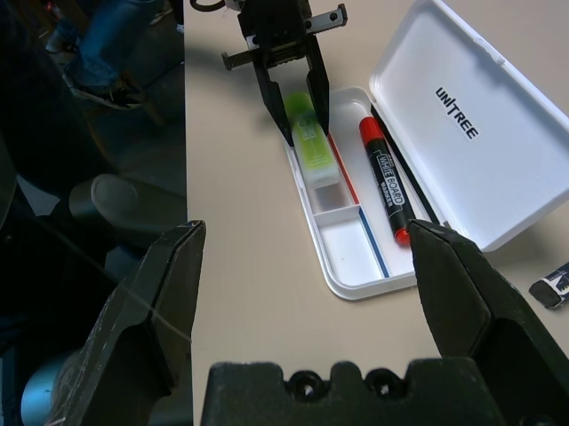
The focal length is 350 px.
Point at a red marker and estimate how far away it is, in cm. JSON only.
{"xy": [385, 181], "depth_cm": 26.1}
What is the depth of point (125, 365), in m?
0.075
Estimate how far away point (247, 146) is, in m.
0.320
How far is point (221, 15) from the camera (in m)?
0.468
